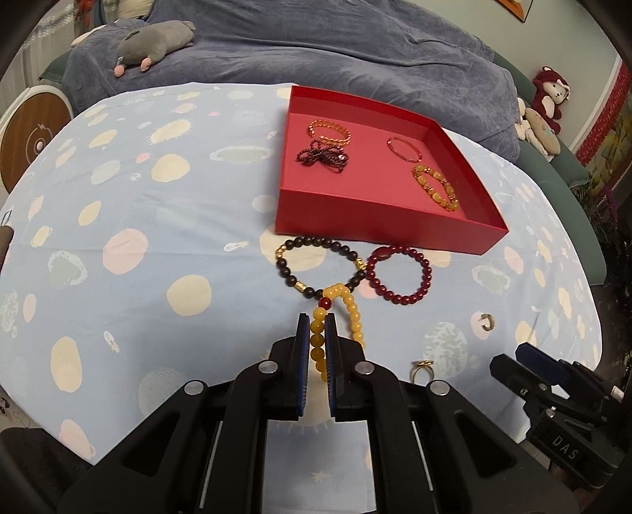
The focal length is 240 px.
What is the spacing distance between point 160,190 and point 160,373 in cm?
17.1

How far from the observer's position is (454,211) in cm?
27.1

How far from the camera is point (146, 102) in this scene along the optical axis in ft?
0.988

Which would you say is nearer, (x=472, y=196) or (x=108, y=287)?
(x=108, y=287)

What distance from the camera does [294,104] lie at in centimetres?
30.8

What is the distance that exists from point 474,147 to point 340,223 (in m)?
0.499

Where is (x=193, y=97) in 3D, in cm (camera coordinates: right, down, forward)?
(-21.7, -27.9, 32.0)

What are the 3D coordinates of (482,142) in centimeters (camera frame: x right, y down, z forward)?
(76.7, -52.9, 84.3)

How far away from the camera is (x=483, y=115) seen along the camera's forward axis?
2.722ft

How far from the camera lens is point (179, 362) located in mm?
131

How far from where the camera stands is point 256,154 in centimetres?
25.2

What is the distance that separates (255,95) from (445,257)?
1.286ft

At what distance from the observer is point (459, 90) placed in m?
0.844

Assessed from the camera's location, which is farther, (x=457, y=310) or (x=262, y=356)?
(x=457, y=310)

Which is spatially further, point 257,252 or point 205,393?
point 257,252

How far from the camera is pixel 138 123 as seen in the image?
260 millimetres

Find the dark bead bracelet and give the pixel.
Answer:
(316, 265)

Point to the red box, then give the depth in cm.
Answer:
(389, 233), 20.2 cm

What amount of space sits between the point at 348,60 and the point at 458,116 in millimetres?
525
